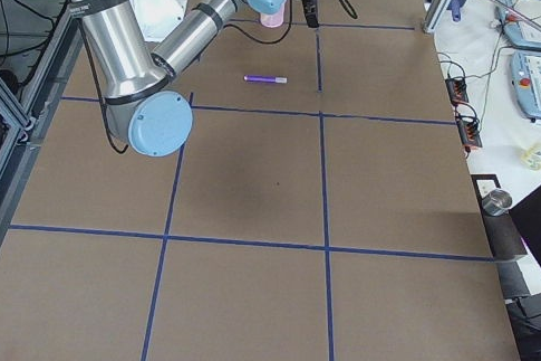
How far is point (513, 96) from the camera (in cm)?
140.6
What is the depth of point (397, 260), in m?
0.990
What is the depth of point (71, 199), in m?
1.084
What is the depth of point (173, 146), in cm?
72.5
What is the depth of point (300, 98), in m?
1.272
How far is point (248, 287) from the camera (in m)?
0.955
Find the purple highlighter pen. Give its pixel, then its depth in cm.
(255, 78), 131.4 cm
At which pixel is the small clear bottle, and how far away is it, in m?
(535, 154), 1.211 m
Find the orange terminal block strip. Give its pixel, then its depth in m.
(469, 129), 1.289 m
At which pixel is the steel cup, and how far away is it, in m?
(495, 202), 1.084 m
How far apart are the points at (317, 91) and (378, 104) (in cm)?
19.0
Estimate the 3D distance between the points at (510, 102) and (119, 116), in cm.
131.6
